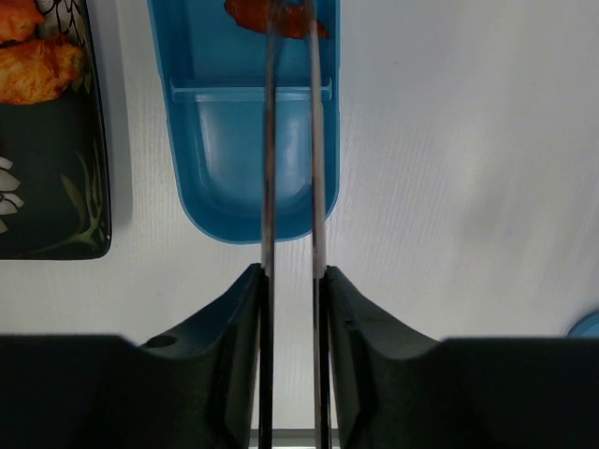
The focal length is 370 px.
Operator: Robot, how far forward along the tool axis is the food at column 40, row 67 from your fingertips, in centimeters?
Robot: Approx. 11.4 centimeters.
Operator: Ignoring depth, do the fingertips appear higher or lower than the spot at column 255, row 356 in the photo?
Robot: In the photo, the fingertips appear higher than the spot at column 255, row 356.
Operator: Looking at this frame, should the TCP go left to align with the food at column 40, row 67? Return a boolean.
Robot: True
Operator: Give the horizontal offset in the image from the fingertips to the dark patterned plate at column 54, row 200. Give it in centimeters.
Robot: 17.1 centimeters to the left, approximately.
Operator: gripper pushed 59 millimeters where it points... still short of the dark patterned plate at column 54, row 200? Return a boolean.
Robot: True
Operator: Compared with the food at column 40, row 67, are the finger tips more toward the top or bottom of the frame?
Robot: The finger tips are nearer the bottom of the frame than the food at column 40, row 67.
